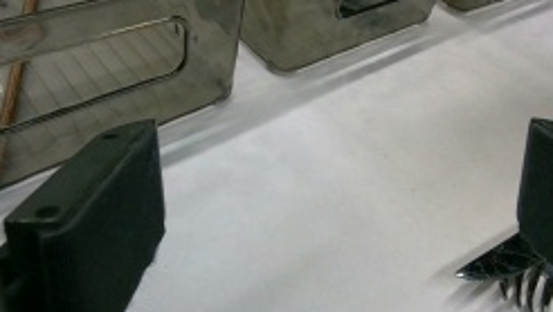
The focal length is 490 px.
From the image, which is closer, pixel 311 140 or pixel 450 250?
pixel 450 250

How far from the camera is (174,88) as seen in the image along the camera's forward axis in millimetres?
227

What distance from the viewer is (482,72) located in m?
0.320

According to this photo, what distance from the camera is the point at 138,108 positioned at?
22.1 centimetres

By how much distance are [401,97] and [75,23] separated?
186 mm

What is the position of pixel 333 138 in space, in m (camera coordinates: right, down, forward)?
(0.030, -0.010, 0.255)

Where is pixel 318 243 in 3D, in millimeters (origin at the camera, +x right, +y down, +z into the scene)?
(18, 37, 210)

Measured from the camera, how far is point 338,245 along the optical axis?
21.1 cm

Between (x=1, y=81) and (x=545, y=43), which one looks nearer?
(x=1, y=81)

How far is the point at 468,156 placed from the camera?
0.262 m

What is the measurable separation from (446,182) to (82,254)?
209 millimetres

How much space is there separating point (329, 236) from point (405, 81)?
0.432ft

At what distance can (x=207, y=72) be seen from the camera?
0.773ft

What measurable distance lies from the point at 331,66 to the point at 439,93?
0.069 metres

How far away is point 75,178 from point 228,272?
127mm

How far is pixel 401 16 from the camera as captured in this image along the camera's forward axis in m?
0.323

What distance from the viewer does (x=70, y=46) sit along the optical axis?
0.580 ft

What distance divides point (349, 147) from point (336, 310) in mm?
90

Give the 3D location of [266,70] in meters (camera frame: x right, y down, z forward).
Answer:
(-0.006, -0.050, 0.284)

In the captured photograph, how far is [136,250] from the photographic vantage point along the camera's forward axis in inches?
3.45

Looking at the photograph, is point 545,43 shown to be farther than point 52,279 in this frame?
Yes

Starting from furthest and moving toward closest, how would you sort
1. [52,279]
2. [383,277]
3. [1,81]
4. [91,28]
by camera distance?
[1,81]
[383,277]
[91,28]
[52,279]

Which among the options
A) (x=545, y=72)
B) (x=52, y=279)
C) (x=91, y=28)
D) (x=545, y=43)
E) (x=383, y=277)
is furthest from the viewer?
(x=545, y=43)
